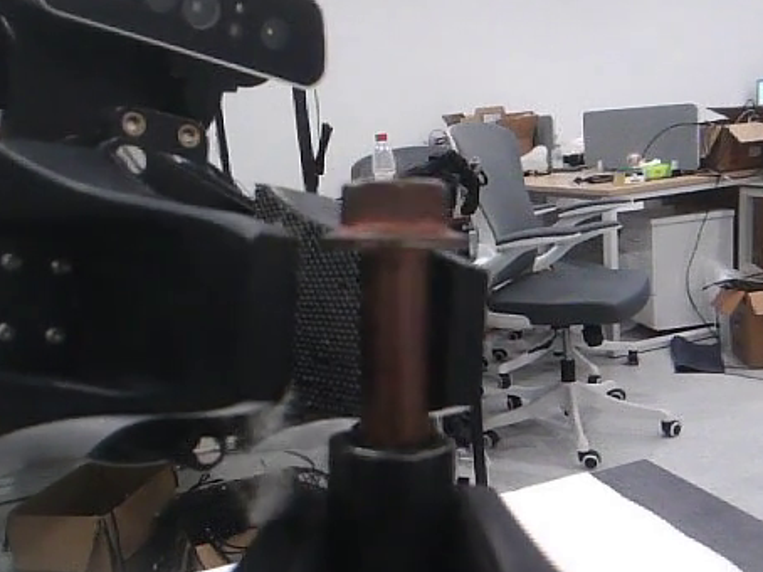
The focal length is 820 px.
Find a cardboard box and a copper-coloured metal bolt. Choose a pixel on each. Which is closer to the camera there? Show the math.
Cardboard box: at (76, 534), depth ≈ 190.2 cm
Copper-coloured metal bolt: at (394, 219), depth ≈ 10.4 cm
Compare the depths: 10.4 < 190.2
Closer to the camera: copper-coloured metal bolt
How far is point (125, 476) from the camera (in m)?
2.23
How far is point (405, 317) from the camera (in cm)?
10.6
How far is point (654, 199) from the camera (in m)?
3.54
